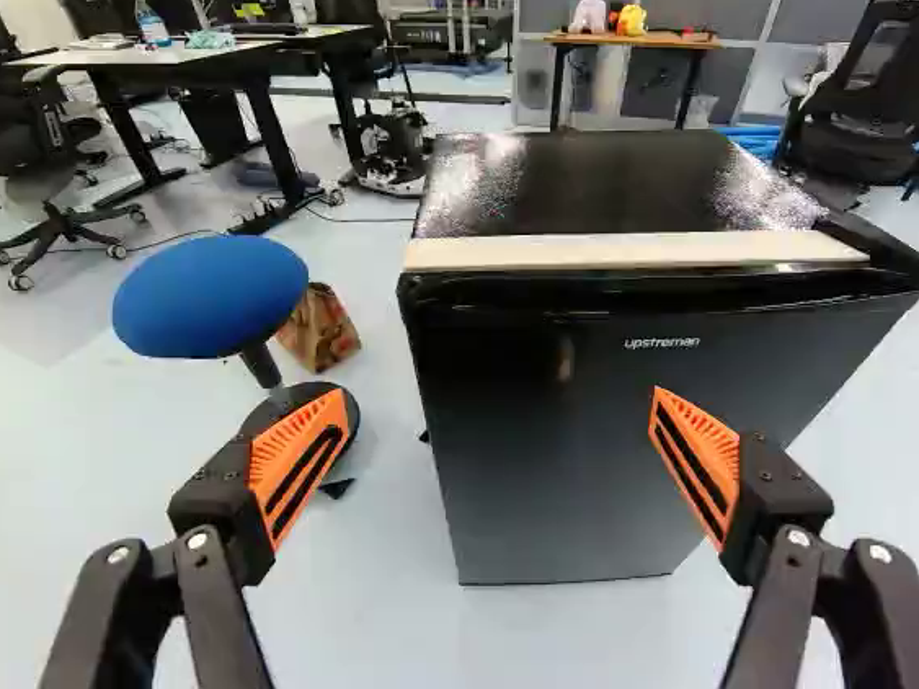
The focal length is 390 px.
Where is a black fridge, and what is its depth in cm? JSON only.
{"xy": [585, 271], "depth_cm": 32.9}
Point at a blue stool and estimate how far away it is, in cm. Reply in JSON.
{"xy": [208, 297], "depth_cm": 62.0}
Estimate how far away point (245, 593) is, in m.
0.786
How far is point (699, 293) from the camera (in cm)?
32.9
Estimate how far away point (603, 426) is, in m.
0.436
